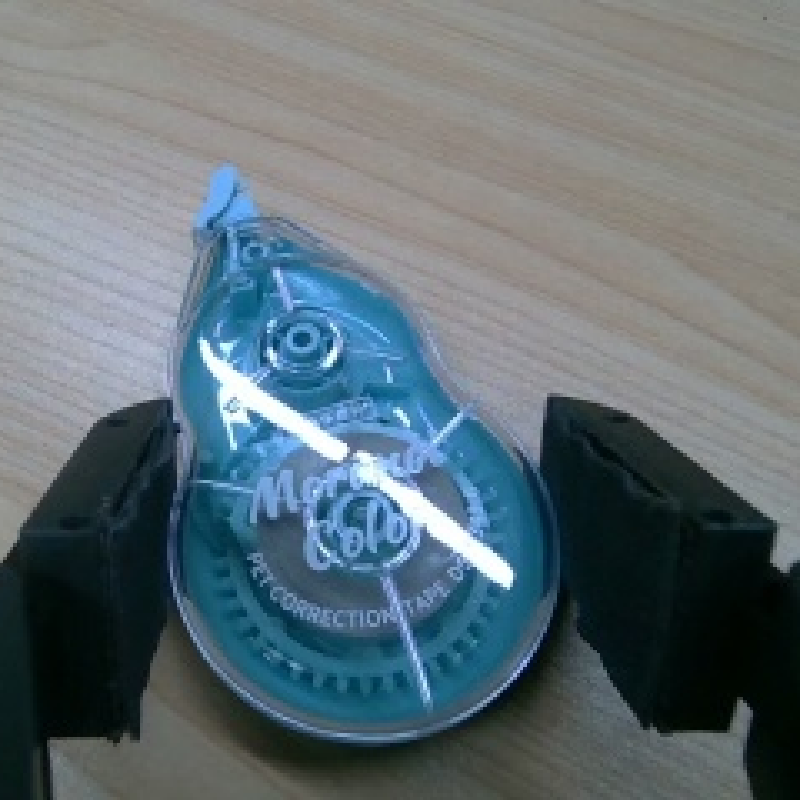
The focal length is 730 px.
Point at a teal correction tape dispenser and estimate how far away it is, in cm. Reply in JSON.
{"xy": [361, 545], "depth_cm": 8.0}
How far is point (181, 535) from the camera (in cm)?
8.6
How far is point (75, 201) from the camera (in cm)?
14.0
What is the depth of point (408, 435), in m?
0.085
